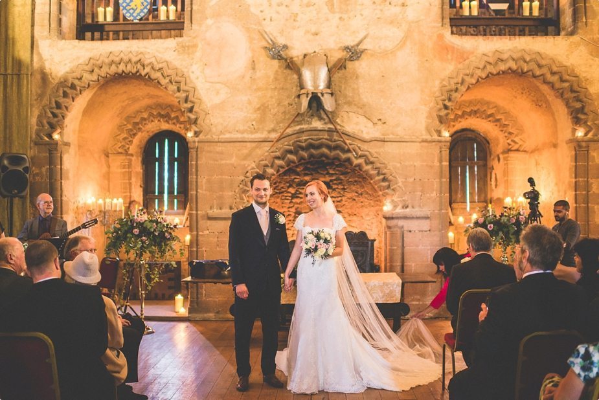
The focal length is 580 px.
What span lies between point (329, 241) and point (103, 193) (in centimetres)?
726

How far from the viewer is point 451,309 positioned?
183 inches

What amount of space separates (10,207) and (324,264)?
5994 mm

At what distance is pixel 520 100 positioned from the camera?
10.1 metres

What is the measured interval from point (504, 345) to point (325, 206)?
8.14 feet

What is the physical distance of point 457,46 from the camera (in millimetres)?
9047

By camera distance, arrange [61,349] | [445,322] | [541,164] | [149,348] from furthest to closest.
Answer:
[541,164], [445,322], [149,348], [61,349]

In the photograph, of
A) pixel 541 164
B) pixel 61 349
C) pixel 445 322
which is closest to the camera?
pixel 61 349

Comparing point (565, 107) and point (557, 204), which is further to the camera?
point (565, 107)

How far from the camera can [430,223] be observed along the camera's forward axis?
29.7 ft

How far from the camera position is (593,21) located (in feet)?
29.6

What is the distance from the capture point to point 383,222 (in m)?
9.34

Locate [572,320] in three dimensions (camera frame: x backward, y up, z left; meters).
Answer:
(-2.94, -0.60, -1.38)

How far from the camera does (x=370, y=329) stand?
5543 mm

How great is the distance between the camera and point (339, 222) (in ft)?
17.1

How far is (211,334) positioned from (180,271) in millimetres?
3739

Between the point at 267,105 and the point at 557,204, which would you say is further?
the point at 267,105

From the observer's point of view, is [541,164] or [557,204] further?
[541,164]

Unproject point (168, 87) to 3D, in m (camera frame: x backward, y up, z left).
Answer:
(-9.09, 1.75, 2.04)

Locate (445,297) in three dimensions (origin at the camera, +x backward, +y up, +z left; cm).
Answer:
(-517, -86, -129)

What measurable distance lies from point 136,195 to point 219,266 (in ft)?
14.3

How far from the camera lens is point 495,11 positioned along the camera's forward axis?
9773 millimetres

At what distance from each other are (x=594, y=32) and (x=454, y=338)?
6.54m
